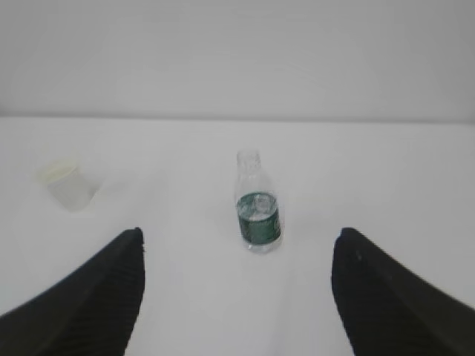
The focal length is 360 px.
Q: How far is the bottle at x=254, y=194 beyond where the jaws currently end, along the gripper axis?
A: About 31.8 cm along the axis.
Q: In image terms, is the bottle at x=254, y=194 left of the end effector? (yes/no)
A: no
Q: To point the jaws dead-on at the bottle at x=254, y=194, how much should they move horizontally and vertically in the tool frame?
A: Move the gripper 3.1 cm to the right and 16.1 cm down.
